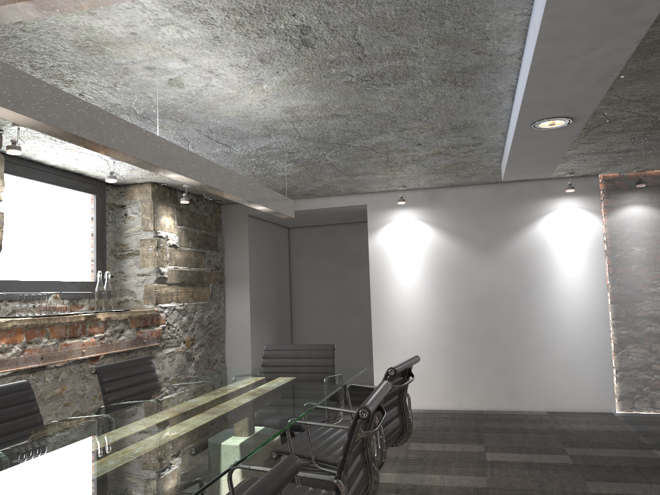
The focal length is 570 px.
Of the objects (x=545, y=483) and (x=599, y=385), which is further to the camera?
(x=599, y=385)

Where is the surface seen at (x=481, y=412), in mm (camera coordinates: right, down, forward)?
(1403, 1528, 5283)

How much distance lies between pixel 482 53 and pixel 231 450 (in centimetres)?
187

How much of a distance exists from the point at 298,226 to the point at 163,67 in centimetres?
491

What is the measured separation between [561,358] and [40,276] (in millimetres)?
4414

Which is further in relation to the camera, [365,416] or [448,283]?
[448,283]

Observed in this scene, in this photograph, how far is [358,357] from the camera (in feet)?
23.2

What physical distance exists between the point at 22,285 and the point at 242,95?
7.14 feet

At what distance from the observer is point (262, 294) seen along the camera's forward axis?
6378 mm

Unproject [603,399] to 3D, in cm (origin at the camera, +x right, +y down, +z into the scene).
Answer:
(245, 136, 513)

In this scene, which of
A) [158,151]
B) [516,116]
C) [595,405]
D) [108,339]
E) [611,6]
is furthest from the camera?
[595,405]

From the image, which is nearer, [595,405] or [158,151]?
[158,151]

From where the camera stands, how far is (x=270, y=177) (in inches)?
191

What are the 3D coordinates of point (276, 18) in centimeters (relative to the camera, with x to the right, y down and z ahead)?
(-19, -83, 206)

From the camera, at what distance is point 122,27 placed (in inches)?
82.2

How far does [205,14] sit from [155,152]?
52 cm

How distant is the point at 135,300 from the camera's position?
15.8 feet

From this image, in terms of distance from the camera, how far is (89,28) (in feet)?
6.87

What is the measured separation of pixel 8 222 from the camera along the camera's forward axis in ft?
12.5

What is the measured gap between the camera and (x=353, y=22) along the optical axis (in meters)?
2.11

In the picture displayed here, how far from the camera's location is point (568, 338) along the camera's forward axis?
206 inches

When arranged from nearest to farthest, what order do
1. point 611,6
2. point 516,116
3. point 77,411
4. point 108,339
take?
point 611,6
point 516,116
point 77,411
point 108,339

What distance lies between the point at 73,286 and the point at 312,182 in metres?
2.14
